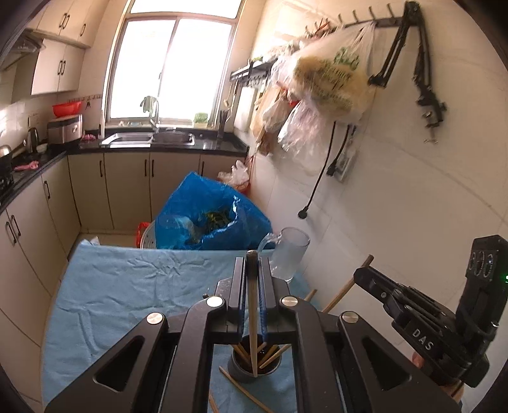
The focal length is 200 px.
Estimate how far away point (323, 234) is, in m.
0.647
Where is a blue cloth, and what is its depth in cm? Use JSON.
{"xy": [126, 286], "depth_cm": 38.5}
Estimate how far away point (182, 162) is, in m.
1.284
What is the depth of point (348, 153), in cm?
52.3
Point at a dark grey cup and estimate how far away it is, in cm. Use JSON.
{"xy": [241, 373], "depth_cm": 23.9}
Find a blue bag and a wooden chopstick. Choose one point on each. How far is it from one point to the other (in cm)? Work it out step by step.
Blue bag: pixel (206, 216), depth ≈ 81.8 cm
Wooden chopstick: pixel (253, 317), depth ≈ 12.1 cm
Difference across the image ≈ 20.2 cm
Depth difference = 81.8 - 12.1 = 69.7 cm
Total distance = sqrt(difference across the image^2 + depth difference^2) = sqrt(20.2^2 + 69.7^2) = 72.6 cm
